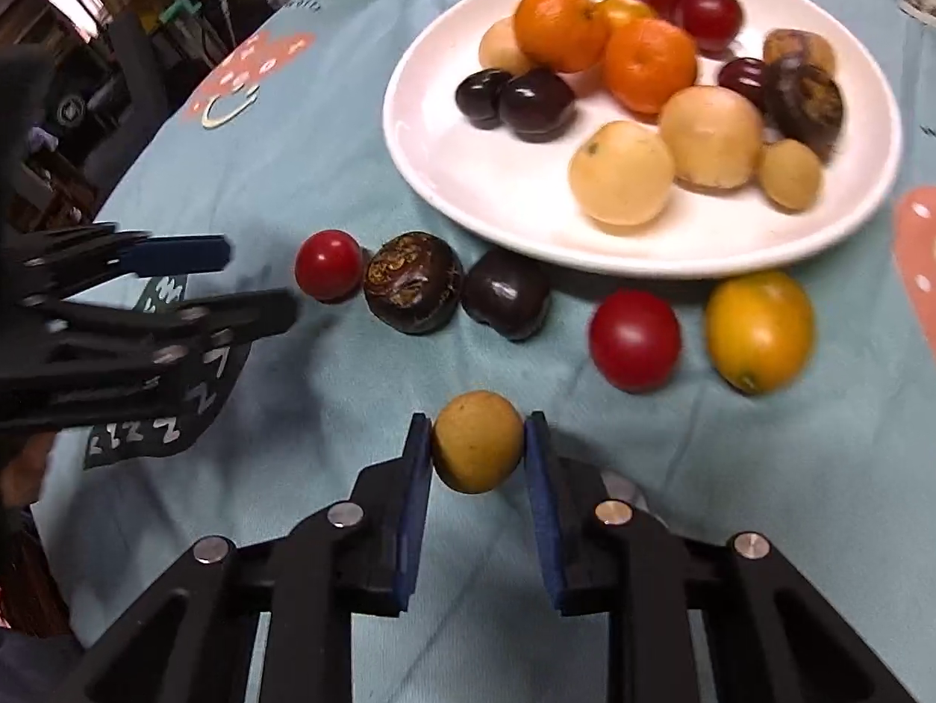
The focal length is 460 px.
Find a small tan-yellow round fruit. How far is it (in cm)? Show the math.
Location: (480, 428)
Edges: (477, 391), (477, 493)
Size in the image = 493 - 391 = 102 px
True size ≈ 2.6 cm
Depth = focal length × true size / size in the image = 460 × 2.6 / 102 = 11.7 cm
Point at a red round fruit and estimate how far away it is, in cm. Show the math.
Location: (634, 326)
Edges: (614, 385), (654, 296)
Size in the image = √((654 - 614)² + (385 - 296)²) = 98 px
True size ≈ 3.1 cm
Depth = focal length × true size / size in the image = 460 × 3.1 / 98 = 14.6 cm
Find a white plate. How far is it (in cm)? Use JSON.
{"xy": [505, 188], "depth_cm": 19.3}
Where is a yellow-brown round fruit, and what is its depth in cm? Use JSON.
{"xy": [757, 317], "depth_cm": 11.6}
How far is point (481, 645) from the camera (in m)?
0.121
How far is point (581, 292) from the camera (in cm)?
16.8
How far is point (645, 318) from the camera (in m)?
0.133
